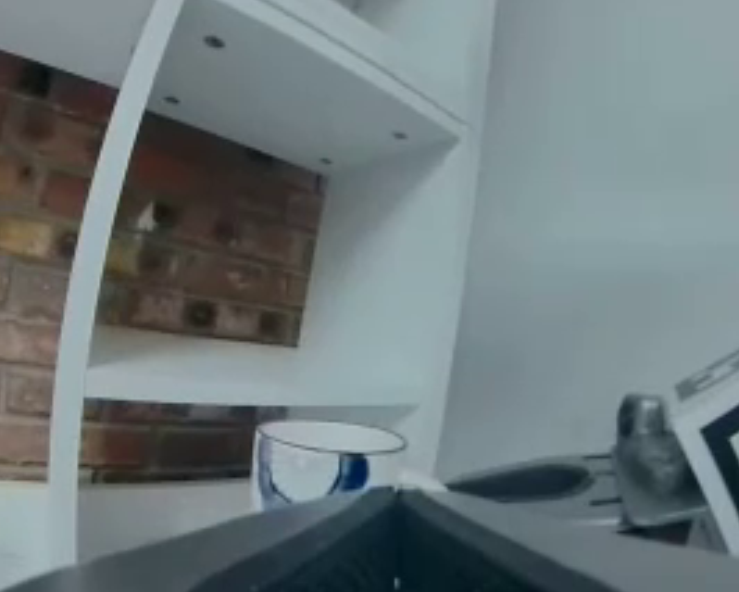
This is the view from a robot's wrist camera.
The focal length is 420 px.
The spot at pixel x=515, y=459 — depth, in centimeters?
65.4 centimeters.
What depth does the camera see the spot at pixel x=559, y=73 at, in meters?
Its depth is about 0.689 meters.
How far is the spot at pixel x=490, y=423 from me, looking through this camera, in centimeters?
The camera is 69.9 centimeters from the spot at pixel x=490, y=423.
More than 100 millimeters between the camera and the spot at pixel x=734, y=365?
Yes.
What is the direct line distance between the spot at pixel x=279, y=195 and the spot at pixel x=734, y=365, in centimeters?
Around 56.9 centimeters.
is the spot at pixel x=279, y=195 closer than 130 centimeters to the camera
Yes.
